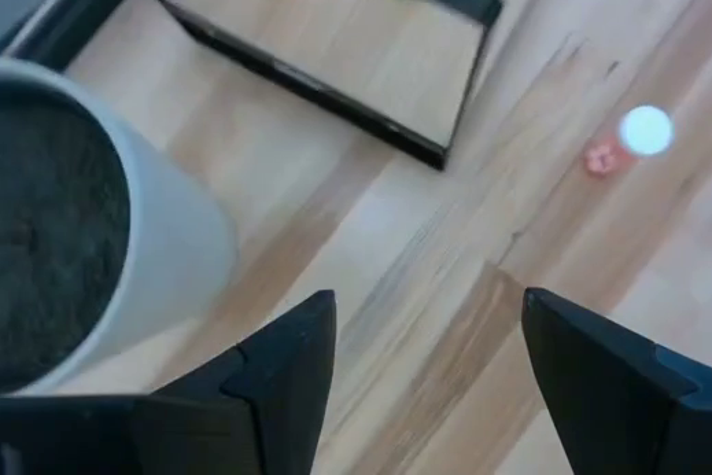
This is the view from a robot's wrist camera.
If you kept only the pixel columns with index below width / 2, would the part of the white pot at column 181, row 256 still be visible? yes
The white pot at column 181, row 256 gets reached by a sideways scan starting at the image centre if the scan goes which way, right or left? left
